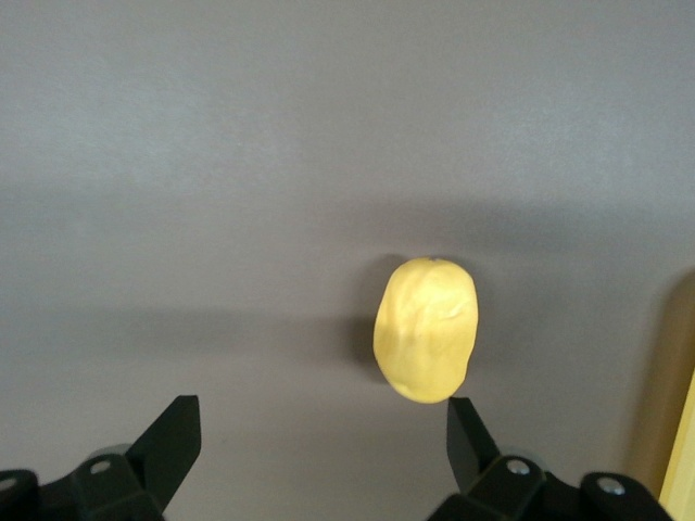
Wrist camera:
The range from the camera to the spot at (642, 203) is 26.2 centimetres.
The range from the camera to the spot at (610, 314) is 27.6 centimetres.
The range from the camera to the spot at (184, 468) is 13.6 centimetres.
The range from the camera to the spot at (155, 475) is 11.7 centimetres.
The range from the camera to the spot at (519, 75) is 24.6 centimetres.
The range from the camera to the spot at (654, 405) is 28.8 centimetres.
